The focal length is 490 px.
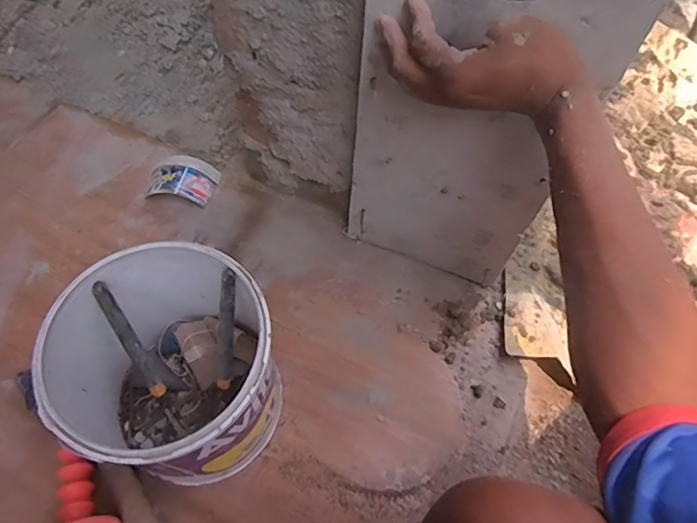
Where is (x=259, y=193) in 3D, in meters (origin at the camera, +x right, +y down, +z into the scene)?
(-0.125, -0.095, 0.678)

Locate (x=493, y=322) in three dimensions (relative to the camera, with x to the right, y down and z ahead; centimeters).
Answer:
(17.7, 7.6, 61.0)

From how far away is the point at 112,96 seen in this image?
0.753m

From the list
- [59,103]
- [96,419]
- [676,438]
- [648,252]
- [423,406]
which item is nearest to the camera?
[676,438]

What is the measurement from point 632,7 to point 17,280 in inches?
27.03

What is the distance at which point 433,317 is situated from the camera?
1.993 feet

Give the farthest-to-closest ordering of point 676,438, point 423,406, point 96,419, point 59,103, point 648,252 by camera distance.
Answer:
point 59,103 → point 423,406 → point 96,419 → point 648,252 → point 676,438

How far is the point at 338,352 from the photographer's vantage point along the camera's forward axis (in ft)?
1.883

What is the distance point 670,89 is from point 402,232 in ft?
2.263

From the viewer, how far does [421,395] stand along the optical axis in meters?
0.565

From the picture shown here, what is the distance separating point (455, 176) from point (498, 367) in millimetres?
236

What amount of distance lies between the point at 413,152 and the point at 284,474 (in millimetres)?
357

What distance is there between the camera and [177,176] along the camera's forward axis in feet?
2.142

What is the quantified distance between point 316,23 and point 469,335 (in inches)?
15.19

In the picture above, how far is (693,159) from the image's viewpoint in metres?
0.838

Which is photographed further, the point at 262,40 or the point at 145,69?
the point at 145,69

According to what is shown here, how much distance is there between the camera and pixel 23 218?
0.641 metres

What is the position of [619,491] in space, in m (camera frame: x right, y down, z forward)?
(0.150, 0.127, 0.278)

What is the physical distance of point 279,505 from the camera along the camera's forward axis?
1.625 ft

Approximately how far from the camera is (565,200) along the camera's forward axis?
0.345 meters

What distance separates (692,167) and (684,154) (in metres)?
0.038

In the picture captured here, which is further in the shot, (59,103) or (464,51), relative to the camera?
(59,103)

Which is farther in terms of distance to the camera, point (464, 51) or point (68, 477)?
point (68, 477)
